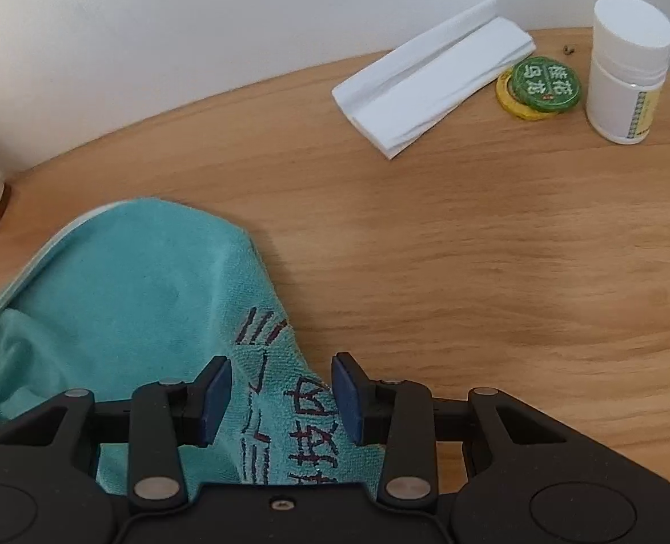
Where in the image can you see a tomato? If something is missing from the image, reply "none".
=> none
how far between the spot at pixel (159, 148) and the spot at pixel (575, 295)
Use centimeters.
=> 25.8
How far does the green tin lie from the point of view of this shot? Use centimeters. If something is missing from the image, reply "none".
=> 16.4
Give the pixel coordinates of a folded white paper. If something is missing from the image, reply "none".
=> (431, 78)
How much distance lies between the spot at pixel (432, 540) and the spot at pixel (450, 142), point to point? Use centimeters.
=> 17.3
